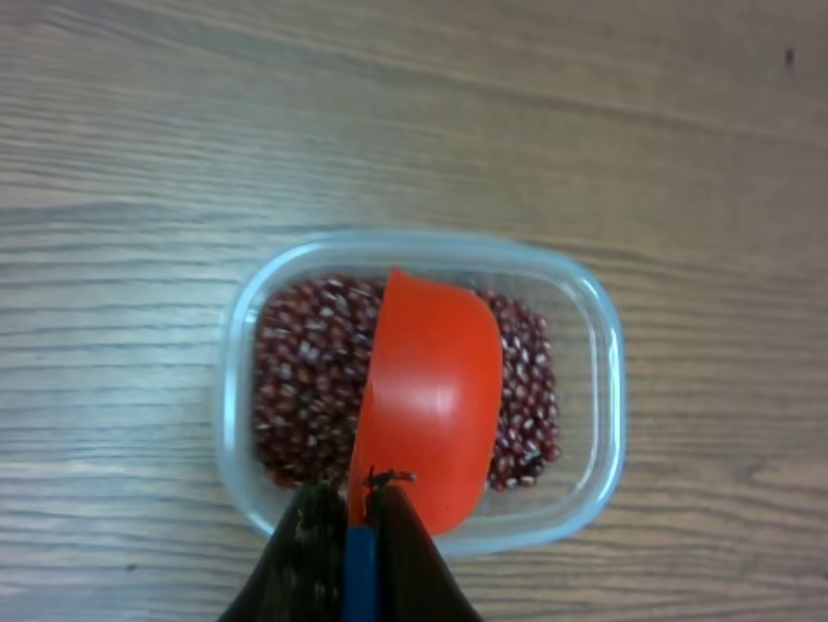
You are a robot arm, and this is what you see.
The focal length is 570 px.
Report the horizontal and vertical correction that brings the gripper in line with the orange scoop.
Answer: Right 1.4 cm and up 0.6 cm.
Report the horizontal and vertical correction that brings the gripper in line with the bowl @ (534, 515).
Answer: Right 6.5 cm and down 9.6 cm.
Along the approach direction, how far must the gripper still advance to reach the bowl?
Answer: Approximately 9.6 cm.
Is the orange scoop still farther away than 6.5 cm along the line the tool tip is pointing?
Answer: Nope.
